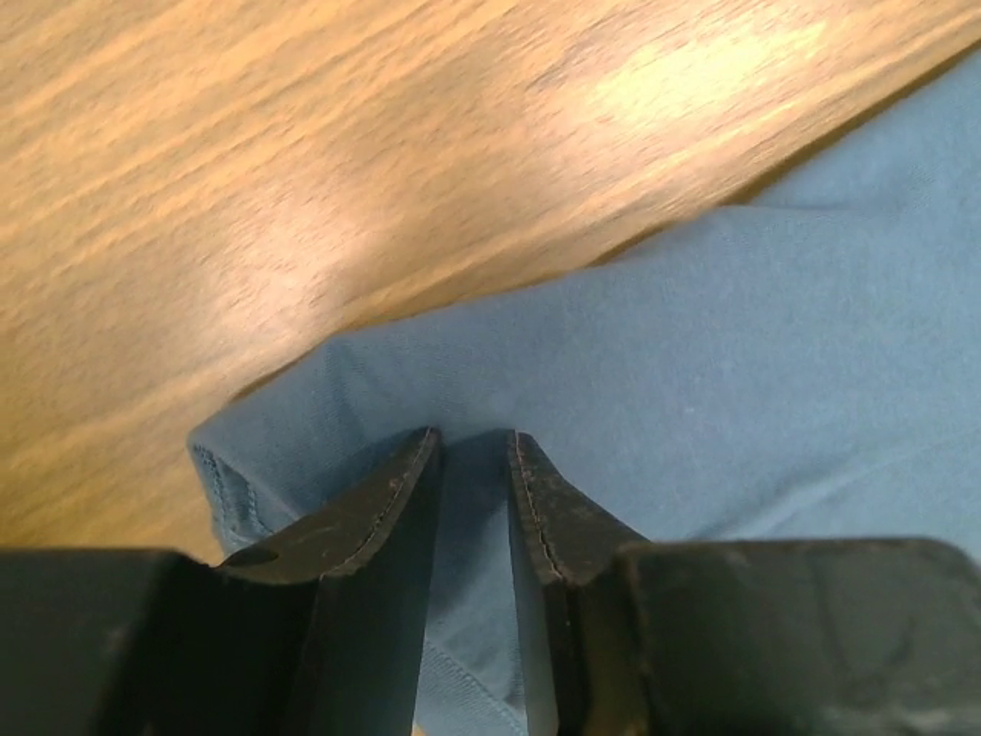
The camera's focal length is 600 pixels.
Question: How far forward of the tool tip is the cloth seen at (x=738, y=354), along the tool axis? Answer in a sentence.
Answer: In the gripper's forward direction, the gap from the tips to the cloth seen at (x=738, y=354) measures 1.9 cm.

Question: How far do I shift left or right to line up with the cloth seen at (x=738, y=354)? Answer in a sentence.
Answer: The side-to-side move that centers the gripper on the cloth seen at (x=738, y=354) is 6.8 cm to the right.

